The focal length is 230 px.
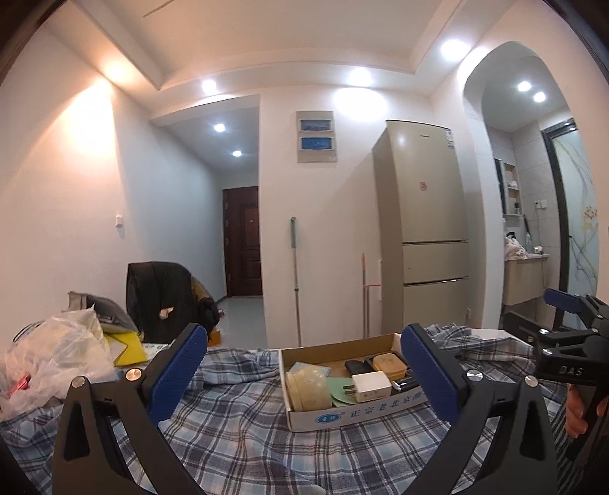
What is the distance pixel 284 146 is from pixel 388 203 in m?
0.96

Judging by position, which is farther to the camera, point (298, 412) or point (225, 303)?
point (225, 303)

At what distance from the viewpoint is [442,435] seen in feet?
0.60

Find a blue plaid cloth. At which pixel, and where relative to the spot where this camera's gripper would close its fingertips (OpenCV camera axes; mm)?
(235, 437), offset (-85, 190, 87)

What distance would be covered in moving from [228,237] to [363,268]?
346.0 cm

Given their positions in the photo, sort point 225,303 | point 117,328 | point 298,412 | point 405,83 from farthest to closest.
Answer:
point 225,303, point 405,83, point 117,328, point 298,412

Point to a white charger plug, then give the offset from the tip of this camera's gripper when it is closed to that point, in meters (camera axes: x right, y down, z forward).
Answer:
(371, 385), offset (0.093, 0.142, 0.149)

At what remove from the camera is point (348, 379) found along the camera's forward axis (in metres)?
0.32

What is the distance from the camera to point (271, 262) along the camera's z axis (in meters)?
1.81

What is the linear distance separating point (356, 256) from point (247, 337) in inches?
58.66

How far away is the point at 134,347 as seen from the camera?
37.5cm

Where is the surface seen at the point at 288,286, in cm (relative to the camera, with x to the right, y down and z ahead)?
(-12.2, 23.1, 180.7)

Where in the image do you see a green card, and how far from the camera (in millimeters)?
[341, 390], 300 millimeters

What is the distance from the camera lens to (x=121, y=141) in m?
1.42

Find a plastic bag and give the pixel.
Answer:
(57, 362)

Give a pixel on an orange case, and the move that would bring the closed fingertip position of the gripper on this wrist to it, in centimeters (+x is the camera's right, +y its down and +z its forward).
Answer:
(388,362), offset (13.6, 13.5, 20.4)

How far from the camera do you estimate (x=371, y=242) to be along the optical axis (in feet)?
5.88

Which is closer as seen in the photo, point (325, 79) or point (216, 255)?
point (325, 79)

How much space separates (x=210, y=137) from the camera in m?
2.66

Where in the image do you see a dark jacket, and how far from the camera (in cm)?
[168,296], 130.5 cm

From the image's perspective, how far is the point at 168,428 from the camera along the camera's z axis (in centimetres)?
20.7

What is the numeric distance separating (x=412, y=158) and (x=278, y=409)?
149.8 centimetres

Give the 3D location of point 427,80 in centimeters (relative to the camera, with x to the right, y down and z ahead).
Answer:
(115.0, -165.1, 148.4)
